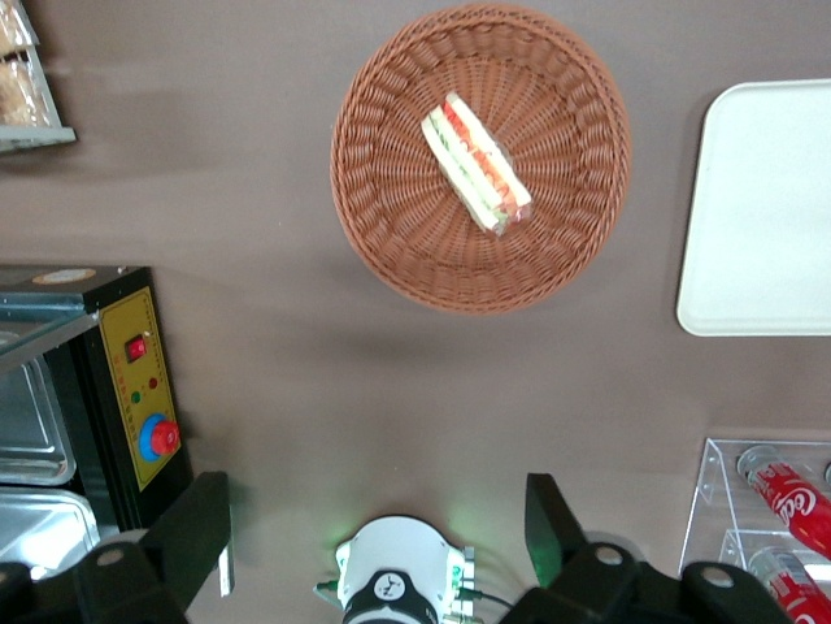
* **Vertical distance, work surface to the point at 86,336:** 0.131 metres
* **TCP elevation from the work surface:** 0.437 metres
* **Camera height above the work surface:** 0.570 metres
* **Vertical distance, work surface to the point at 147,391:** 0.064 metres
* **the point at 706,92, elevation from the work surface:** 0.000 metres
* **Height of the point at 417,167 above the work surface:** 0.015 metres
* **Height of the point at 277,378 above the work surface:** 0.000 metres
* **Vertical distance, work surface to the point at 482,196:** 0.116 metres
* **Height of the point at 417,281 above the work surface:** 0.044 metres
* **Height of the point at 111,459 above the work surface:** 0.130 metres
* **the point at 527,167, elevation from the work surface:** 0.016 metres
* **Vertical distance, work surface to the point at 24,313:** 0.131 metres
